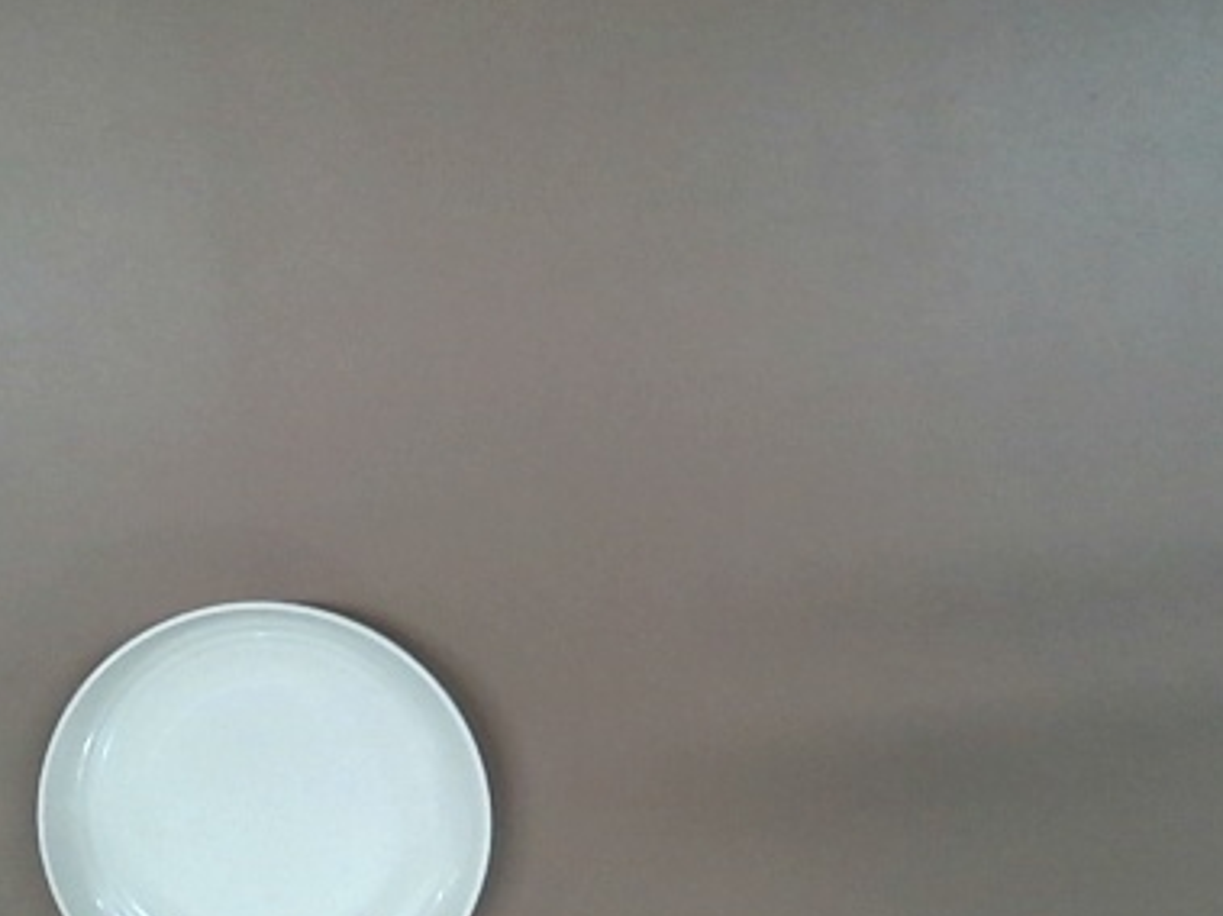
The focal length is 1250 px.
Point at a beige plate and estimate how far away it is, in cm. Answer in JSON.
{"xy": [262, 817], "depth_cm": 56.2}
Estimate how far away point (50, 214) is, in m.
0.530
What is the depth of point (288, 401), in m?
0.540
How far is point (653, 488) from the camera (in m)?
0.541
